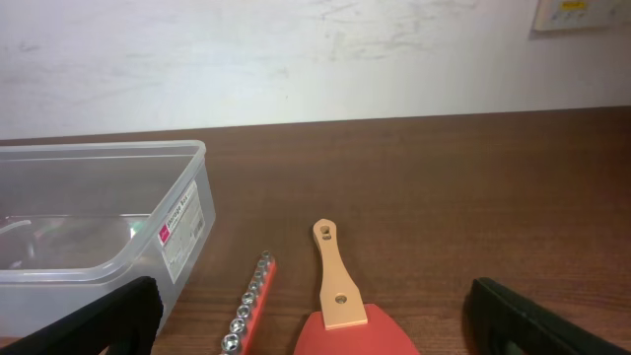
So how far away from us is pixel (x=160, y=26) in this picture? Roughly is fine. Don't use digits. Five hundred thirty-four millimetres
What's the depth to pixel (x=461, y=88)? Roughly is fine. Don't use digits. Five hundred seventy-three millimetres
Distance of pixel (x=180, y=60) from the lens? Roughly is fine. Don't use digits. Five hundred sixty-five millimetres
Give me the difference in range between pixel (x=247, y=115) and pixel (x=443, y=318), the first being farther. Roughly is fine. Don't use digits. Three hundred fifty-four millimetres
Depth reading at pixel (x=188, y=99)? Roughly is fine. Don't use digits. Six hundred four millimetres
